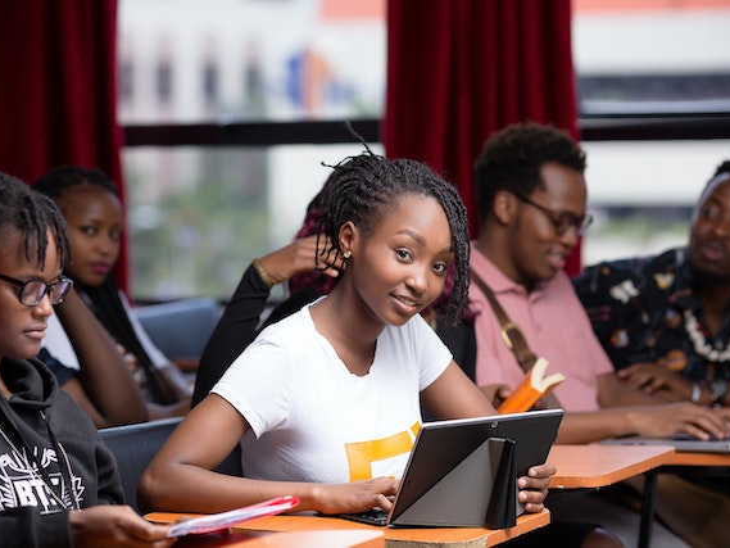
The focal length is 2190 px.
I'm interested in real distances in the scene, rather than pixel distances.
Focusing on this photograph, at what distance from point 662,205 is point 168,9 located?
7.92 feet

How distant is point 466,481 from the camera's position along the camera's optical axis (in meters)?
3.60

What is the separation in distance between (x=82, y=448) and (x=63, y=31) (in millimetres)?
5479

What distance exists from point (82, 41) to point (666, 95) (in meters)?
2.41

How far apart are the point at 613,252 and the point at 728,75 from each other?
82cm

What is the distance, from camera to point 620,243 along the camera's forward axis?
8.64 meters

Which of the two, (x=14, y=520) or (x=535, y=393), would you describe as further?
(x=535, y=393)

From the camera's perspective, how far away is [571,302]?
20.4 ft

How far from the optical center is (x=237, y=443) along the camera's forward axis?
3.95 meters

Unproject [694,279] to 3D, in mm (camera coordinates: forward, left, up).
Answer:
(6840, -1028, -16)

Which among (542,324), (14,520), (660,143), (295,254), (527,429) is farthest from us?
(660,143)

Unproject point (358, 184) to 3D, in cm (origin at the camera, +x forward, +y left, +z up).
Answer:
(412, 1, 17)

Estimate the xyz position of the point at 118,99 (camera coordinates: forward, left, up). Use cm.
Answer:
(910, 102, 72)

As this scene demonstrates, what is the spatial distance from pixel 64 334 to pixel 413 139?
118 inches

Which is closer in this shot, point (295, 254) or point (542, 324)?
point (295, 254)

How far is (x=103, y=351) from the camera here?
5.67 meters

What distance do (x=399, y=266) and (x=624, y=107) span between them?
4797mm

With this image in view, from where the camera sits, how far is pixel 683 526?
572 centimetres

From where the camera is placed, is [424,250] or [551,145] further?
[551,145]

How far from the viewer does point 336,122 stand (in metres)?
8.90

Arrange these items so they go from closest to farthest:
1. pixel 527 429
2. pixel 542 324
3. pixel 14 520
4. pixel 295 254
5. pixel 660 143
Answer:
pixel 14 520, pixel 527 429, pixel 295 254, pixel 542 324, pixel 660 143

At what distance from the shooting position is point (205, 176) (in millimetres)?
9406

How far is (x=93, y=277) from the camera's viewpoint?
622 cm
